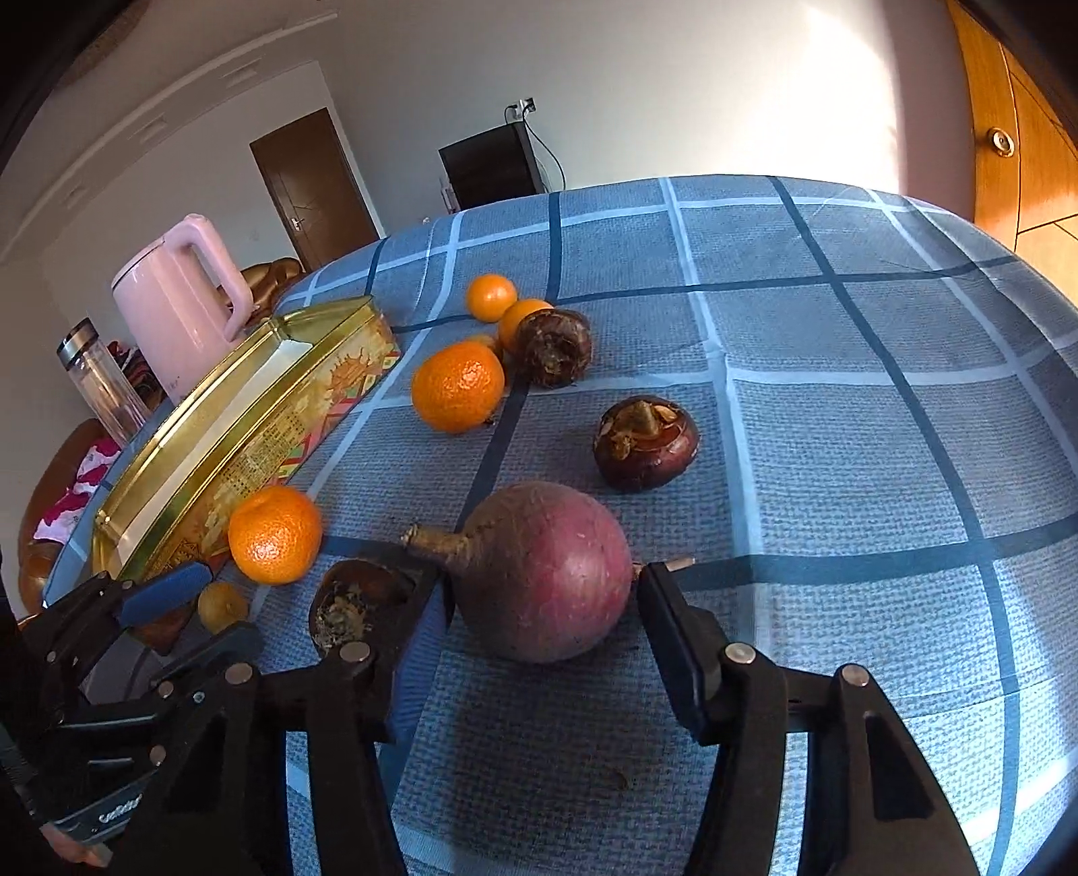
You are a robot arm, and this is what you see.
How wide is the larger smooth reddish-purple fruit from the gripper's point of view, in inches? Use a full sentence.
A grasp on the larger smooth reddish-purple fruit requires a jaw opening of about 1.8in.
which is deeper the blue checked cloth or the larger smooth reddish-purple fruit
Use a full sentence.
Of the pair the blue checked cloth and the larger smooth reddish-purple fruit, the one farther out is the blue checked cloth.
